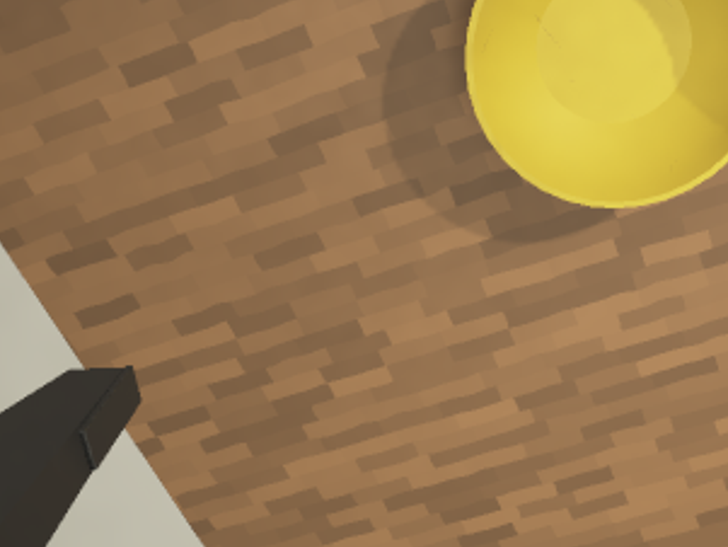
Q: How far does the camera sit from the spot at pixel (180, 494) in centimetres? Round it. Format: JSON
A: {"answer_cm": 52}
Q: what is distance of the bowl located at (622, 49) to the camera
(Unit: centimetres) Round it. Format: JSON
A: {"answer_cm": 35}
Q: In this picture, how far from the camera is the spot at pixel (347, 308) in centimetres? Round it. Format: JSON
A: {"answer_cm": 44}
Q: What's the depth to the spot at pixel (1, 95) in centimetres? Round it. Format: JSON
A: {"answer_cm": 42}
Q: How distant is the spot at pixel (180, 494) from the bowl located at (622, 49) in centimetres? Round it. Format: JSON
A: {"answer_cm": 37}
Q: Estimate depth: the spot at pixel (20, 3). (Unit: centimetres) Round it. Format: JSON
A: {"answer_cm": 40}
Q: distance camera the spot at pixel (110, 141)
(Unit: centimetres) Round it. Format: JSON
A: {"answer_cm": 42}
